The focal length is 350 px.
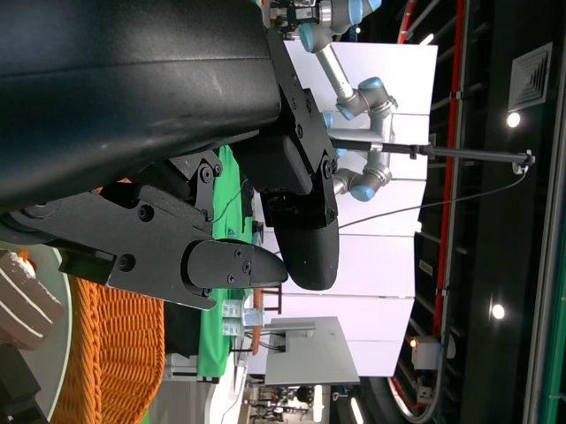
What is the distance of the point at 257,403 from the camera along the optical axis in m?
5.359

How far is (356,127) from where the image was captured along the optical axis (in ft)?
6.270

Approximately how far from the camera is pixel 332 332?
1.605 m

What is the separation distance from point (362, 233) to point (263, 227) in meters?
0.643

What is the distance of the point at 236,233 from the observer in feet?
3.781

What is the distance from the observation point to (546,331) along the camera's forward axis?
9.672 ft

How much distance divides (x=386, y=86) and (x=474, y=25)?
332.3cm

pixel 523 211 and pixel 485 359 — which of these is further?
pixel 485 359

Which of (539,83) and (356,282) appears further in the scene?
(539,83)

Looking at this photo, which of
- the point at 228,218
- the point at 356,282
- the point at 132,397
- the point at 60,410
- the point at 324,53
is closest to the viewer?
the point at 60,410

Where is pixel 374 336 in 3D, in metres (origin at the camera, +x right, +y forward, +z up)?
(0.588, 2.366, -0.853)

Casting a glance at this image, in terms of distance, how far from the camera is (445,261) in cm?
481.1

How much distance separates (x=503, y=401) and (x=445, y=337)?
118.5 centimetres

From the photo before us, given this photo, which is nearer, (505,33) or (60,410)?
(60,410)

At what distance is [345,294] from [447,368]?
3601 millimetres

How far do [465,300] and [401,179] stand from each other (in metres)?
3.298

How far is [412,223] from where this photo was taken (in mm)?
2192

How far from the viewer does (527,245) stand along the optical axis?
334.0 cm

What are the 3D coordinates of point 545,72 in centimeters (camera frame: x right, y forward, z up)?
(223.9, 297.9, 122.4)

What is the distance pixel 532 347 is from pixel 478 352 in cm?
113.6

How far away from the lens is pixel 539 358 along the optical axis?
9.776ft

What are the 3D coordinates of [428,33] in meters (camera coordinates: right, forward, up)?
(2.252, 5.517, 2.903)

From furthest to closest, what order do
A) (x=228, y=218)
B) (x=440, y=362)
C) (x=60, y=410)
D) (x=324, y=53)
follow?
1. (x=440, y=362)
2. (x=324, y=53)
3. (x=228, y=218)
4. (x=60, y=410)
